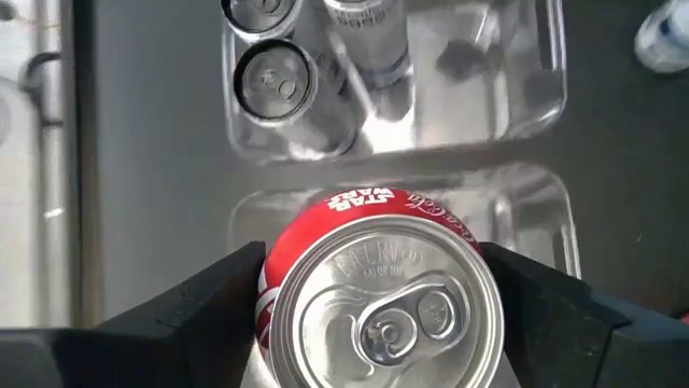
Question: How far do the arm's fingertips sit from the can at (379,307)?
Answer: Approximately 34 mm.

